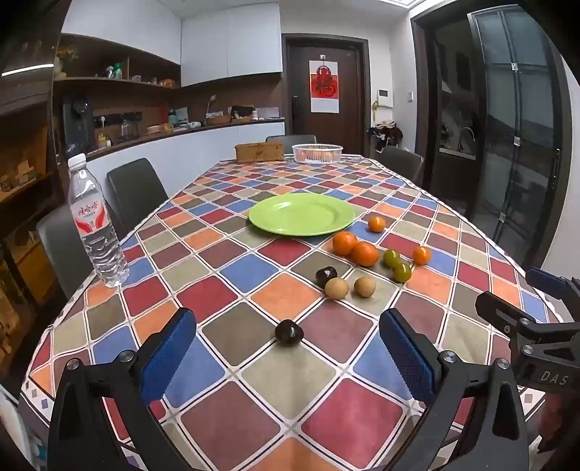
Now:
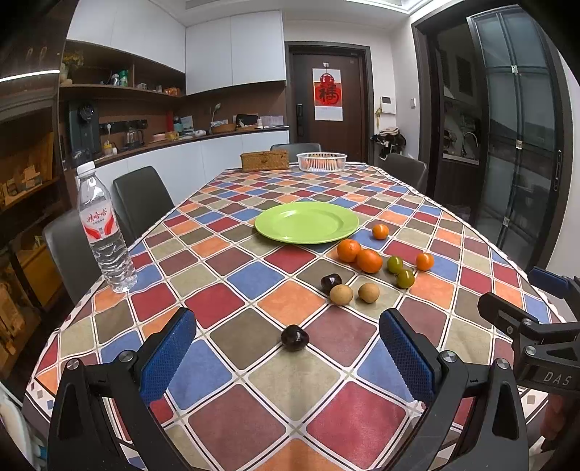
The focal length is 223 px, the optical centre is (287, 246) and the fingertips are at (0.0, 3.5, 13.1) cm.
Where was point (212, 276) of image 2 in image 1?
[205, 269]
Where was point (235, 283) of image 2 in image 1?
[228, 276]
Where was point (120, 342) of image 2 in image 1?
[112, 338]
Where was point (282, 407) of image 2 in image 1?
[276, 405]
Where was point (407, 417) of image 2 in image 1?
[404, 415]
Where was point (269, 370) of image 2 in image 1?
[262, 367]
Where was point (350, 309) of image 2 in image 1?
[346, 303]
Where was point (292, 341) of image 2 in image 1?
[286, 336]
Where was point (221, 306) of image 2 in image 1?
[214, 300]
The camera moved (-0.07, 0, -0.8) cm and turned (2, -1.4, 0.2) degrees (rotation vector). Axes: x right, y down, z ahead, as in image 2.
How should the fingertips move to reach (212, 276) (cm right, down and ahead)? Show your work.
Same point in image 1: (205, 269)
Lens distortion: small
Corrected for the turn = (205, 269) rotated by (-2, 1.4, -0.2) degrees = (211, 277)
Shift in x = 211 - 212 = -1 px, too small to triangulate
Depth by eye ≈ 34.2 cm
Right of the camera ≈ -11.9 cm
Down from the camera ≈ 4.8 cm
From the fingertips = (right, down, depth) - fingertips = (-11.9, 4.8, 34.2) - (0.0, 3.5, 13.1) = (-11.9, 1.3, 21.1) cm
Would the fingertips close on that exact spot? no
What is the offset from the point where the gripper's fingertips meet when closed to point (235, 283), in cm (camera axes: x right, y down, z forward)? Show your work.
Same point in image 1: (228, 276)
Lens distortion: small
Corrected for the turn = (228, 276) rotated by (-2, 1.4, -0.2) degrees = (234, 284)
Shift in x = 234 - 235 = -1 px, too small to triangulate
Depth by eye ≈ 32.4 cm
Right of the camera ≈ -7.8 cm
Down from the camera ≈ 5.5 cm
From the fingertips = (right, down, depth) - fingertips = (-7.8, 5.5, 32.4) - (0.0, 3.5, 13.1) = (-7.8, 2.0, 19.3) cm
Would the fingertips close on that exact spot? no
